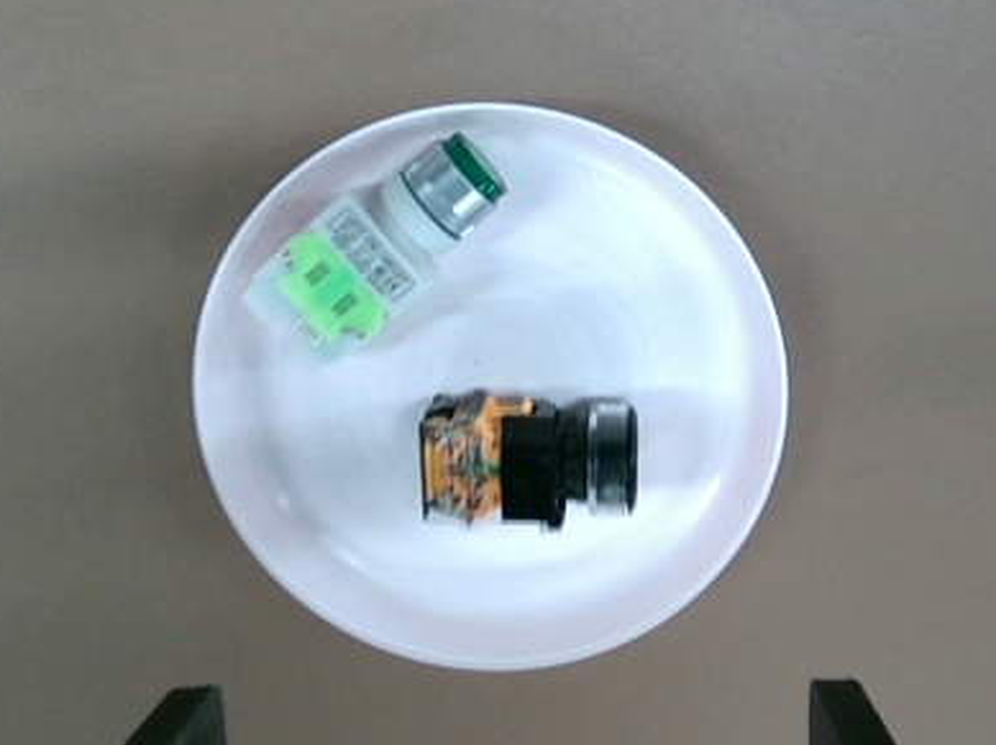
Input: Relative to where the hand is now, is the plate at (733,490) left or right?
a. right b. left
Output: a
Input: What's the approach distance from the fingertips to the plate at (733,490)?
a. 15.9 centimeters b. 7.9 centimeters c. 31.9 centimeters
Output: a
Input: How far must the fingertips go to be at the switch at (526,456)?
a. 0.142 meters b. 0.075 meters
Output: a
